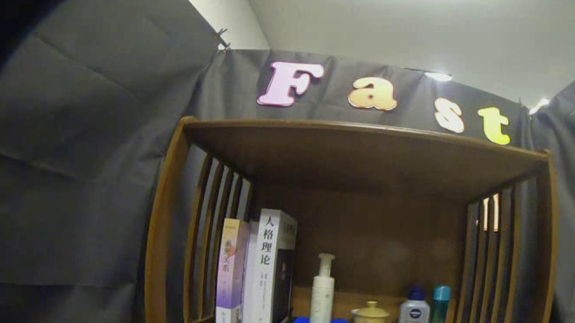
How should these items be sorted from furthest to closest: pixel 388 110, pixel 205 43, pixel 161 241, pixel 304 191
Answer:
pixel 205 43, pixel 388 110, pixel 304 191, pixel 161 241

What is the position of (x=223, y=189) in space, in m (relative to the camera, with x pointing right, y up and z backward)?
(-0.133, -0.059, -0.579)

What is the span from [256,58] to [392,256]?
128.5 centimetres

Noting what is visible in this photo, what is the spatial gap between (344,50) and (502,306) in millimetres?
2470

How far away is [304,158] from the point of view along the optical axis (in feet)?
1.65

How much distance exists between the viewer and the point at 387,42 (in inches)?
81.76

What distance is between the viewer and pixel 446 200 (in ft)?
1.94

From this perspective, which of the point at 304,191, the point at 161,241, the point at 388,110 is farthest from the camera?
the point at 388,110

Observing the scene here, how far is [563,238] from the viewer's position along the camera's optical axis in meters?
0.69

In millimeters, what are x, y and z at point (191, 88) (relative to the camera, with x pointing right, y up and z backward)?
(-473, 415, -1268)

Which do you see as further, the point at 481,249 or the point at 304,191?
the point at 304,191

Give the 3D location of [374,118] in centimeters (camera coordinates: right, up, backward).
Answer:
(36.0, 22.3, -119.9)

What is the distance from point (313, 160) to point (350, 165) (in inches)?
2.65

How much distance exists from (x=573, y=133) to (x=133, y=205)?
184.7 centimetres

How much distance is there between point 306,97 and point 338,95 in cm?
14.5

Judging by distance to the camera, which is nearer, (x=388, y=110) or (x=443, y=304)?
(x=443, y=304)

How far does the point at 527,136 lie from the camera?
1139 mm

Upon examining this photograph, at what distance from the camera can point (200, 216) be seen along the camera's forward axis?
0.52 m

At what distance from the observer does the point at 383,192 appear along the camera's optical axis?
24.80 inches

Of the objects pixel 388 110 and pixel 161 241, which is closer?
pixel 161 241

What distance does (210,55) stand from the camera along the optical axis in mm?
1388

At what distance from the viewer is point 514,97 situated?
1509 mm

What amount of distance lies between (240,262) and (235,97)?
0.96m
